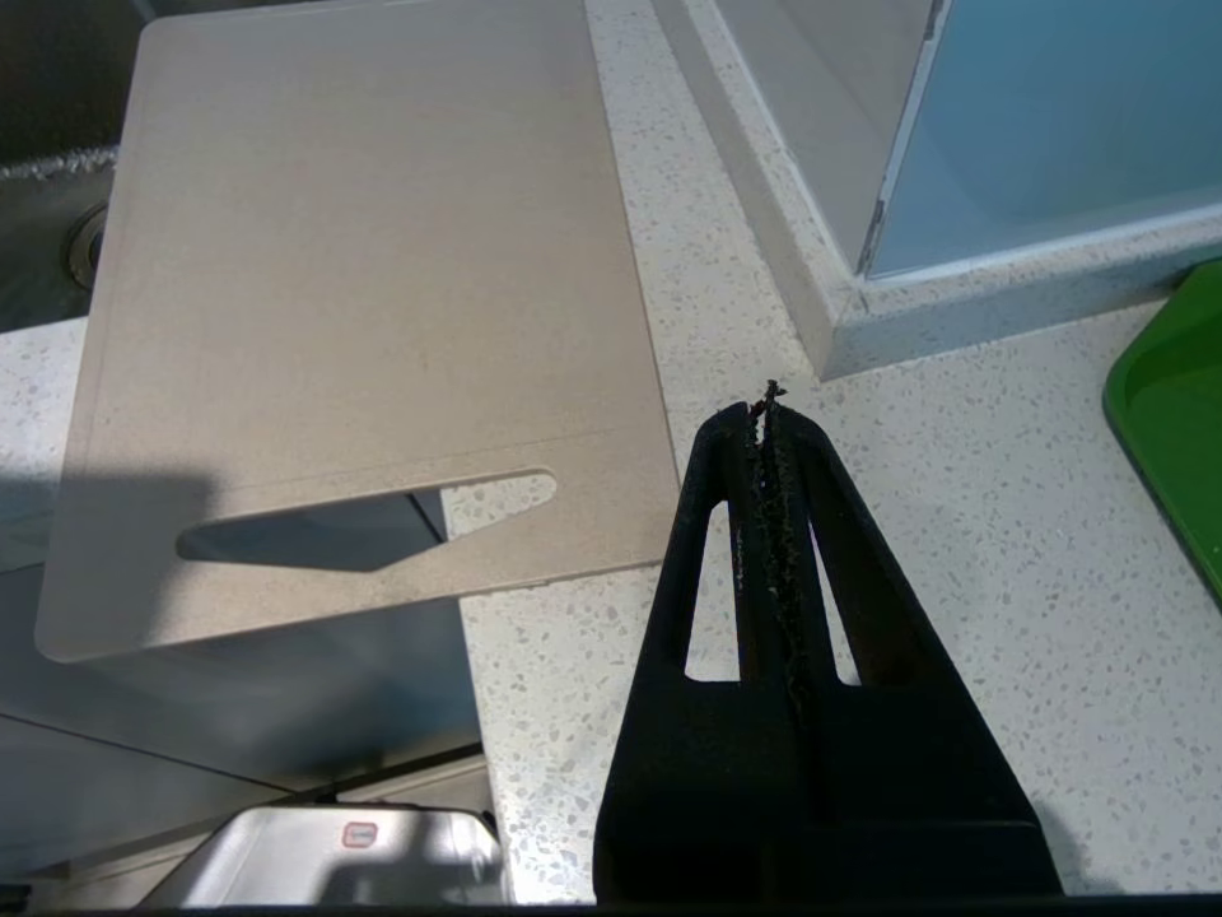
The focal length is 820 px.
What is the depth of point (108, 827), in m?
0.869
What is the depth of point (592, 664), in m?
0.311
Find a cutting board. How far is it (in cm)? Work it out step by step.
Position in the image: (369, 333)
Edges: (86, 346), (632, 253)
Span in the image = sqrt((632 - 86)^2 + (346 - 253)^2) = 554 px
True span: about 24.8 cm
Distance from the camera = focal length * true span / span in the image = 820 * 24.8 / 554 = 36.7 cm
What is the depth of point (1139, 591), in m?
0.325
